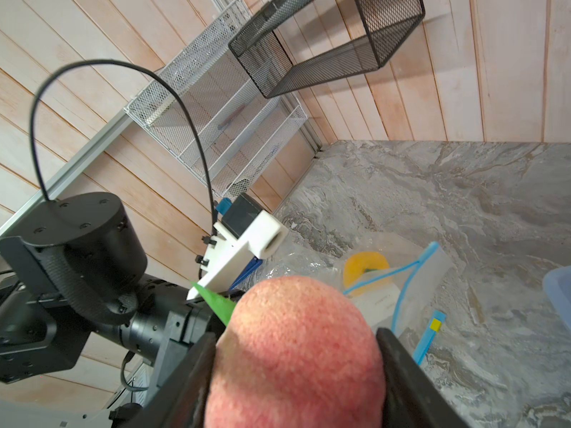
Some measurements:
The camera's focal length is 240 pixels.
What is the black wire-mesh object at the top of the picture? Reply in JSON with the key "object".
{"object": "mesh shelf or basket"}
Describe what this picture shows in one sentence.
A round, pinkish-red object is held up close to the camera above a grey marbled surface, with a black robot arm on the left and wood-panelled walls behind.
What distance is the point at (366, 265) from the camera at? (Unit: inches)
~17.6 inches
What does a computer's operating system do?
It manages the computer's hardware and lets other programs run on it.
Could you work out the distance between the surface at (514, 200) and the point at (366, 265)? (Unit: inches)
~9.5 inches
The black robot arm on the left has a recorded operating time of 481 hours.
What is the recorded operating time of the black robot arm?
The black robot arm has a recorded operating time of 481 hours.
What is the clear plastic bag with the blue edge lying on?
The grey marbled surface
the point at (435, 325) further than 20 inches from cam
nope
